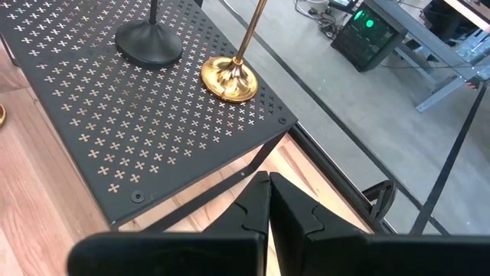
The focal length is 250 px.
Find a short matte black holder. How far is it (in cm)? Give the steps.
Location: (148, 45)
Edges: (135, 21), (162, 67)
Size in pixels = sqrt((162 - 135)^2 + (67 - 21)^2) = 53 px
Real size: about 5.3 cm
Depth = focal length * real size / size in pixels = 250 * 5.3 / 53 = 25.0 cm
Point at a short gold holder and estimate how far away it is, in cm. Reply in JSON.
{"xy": [230, 80], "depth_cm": 26.0}
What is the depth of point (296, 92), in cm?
198.8
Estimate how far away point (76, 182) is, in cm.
28.8
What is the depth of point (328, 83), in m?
2.23
